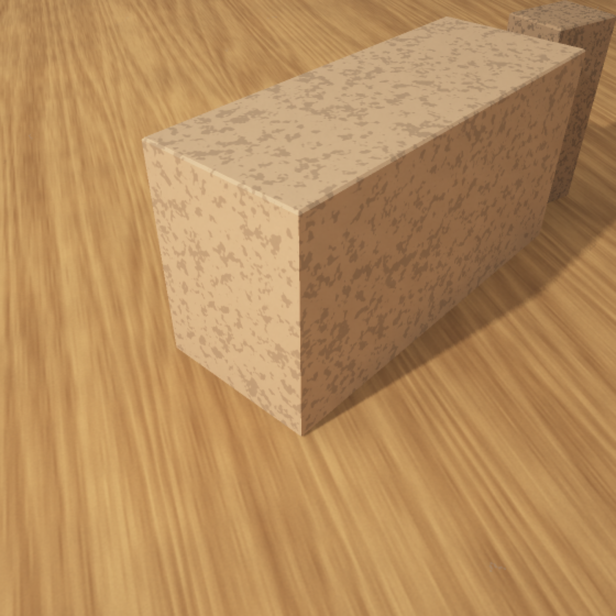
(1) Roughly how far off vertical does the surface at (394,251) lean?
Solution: Roughly 0 degrees
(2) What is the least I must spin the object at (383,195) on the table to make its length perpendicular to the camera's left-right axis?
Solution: Roughly 42 degrees
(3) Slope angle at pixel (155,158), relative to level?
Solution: Roughly 90 degrees
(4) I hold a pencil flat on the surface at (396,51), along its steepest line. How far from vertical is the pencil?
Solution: Roughly 90 degrees
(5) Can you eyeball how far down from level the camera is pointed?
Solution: Roughly 39 degrees
